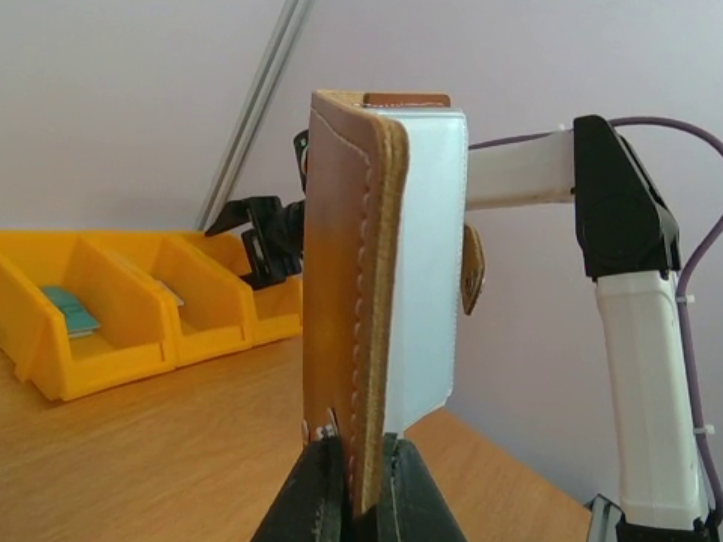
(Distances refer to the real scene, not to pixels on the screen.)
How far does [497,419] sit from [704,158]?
1.367 ft

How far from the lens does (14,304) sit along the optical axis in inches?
19.06

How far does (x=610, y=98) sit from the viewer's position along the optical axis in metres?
0.731

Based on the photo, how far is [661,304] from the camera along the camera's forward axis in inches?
17.32

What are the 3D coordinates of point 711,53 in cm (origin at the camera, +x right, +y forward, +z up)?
(40.6, 68.0, 25.3)

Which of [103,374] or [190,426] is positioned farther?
[190,426]

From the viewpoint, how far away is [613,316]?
45.8 cm

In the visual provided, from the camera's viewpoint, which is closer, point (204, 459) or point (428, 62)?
point (204, 459)

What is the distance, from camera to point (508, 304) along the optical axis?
0.802 m

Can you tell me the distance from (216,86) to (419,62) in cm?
30.3

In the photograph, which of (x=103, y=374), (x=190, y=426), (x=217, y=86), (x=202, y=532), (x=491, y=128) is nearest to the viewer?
(x=202, y=532)

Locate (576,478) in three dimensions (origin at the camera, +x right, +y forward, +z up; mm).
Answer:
(281, 774, -271)

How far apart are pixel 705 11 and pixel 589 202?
1.304 feet

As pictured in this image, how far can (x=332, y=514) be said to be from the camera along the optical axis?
7.0cm

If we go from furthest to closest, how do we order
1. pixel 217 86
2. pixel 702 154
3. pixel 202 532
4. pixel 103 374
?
pixel 217 86 → pixel 702 154 → pixel 103 374 → pixel 202 532

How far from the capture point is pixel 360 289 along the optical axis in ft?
0.269

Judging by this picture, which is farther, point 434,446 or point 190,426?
point 434,446

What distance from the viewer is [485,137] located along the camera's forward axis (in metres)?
0.804

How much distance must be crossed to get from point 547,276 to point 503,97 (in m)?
0.247

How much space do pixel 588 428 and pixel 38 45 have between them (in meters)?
0.796

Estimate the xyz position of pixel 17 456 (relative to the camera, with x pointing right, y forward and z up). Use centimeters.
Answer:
(-24.6, 41.7, -13.3)

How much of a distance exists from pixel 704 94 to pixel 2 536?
31.31 inches

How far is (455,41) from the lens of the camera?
814mm
